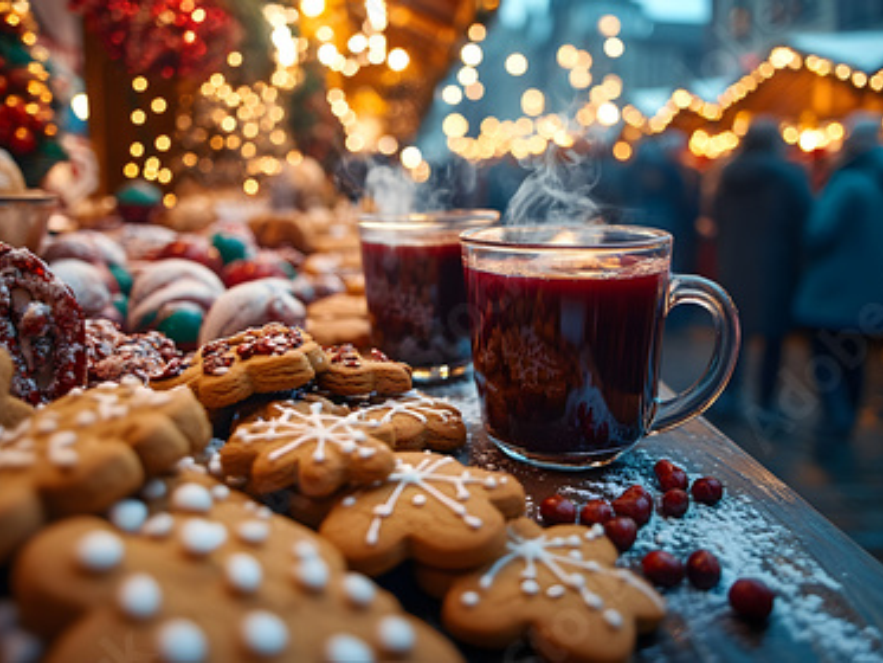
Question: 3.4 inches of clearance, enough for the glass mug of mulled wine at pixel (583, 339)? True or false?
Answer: False.

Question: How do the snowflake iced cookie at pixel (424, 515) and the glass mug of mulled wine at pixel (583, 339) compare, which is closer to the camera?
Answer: The snowflake iced cookie.

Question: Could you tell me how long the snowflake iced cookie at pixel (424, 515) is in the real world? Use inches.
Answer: 3 inches.

